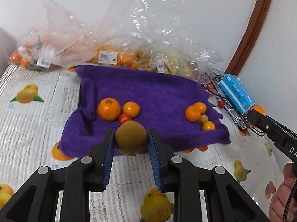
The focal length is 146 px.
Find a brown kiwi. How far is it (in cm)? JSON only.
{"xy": [130, 140], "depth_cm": 10.4}
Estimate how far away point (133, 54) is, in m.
0.42
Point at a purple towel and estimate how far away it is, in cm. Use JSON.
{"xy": [156, 87], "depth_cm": 40.2}
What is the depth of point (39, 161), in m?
0.18
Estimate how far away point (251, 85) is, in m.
0.54
